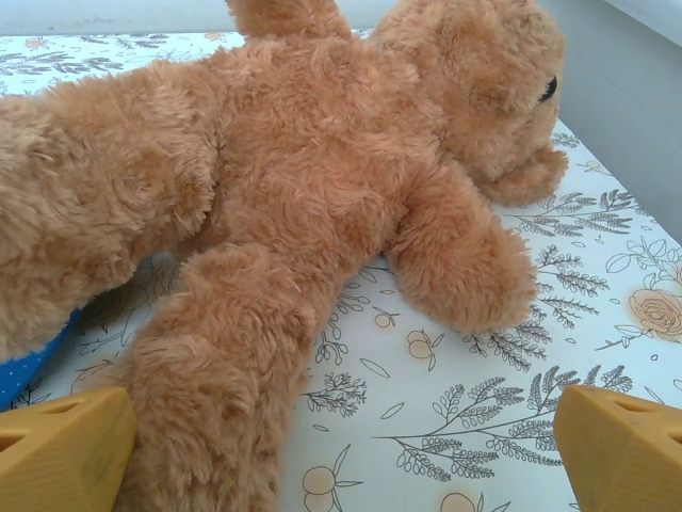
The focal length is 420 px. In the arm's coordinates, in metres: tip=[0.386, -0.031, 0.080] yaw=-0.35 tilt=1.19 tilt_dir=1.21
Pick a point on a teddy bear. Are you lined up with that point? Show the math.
Teddy bear: pixel (311, 149)
Where the gripper would land if it went straight down: (335, 485)
Gap right in the picture ≈ -0.011 m
Gap up in the picture ≈ 0.095 m
Picture right, in the arm's axes = (cos(yaw), sin(yaw)) = (cos(-0.35), sin(-0.35)) = (0.939, -0.343)
Picture up, in the arm's axes = (-sin(yaw), cos(yaw)) = (0.343, 0.939)
Move = gap right * picture right + gap up * picture up = -0.011 * (0.939, -0.343) + 0.095 * (0.343, 0.939) = (0.022, 0.093) m
Target = tip + move = (0.386, -0.031) + (0.022, 0.093) = (0.408, 0.062) m
Length of the move = sqrt(0.022^2 + 0.093^2) = 0.096 m
Lined up (within 0.02 m)? 0.096 >= 0.02, so no
